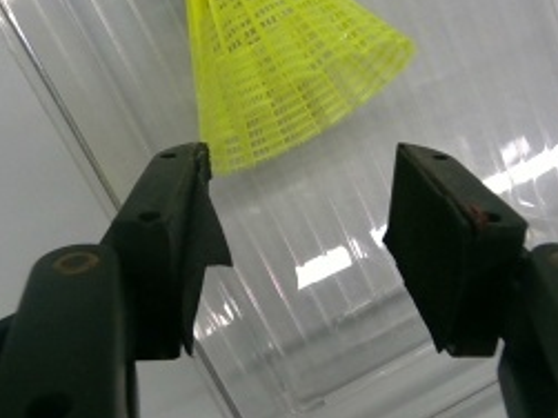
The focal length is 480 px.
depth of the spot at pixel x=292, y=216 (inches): 6.9
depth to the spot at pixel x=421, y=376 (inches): 7.6
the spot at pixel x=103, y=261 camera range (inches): 3.0
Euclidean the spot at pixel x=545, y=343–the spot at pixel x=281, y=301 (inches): 4.7
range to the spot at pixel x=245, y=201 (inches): 6.8
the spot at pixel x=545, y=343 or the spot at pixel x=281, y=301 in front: spot at pixel x=545, y=343
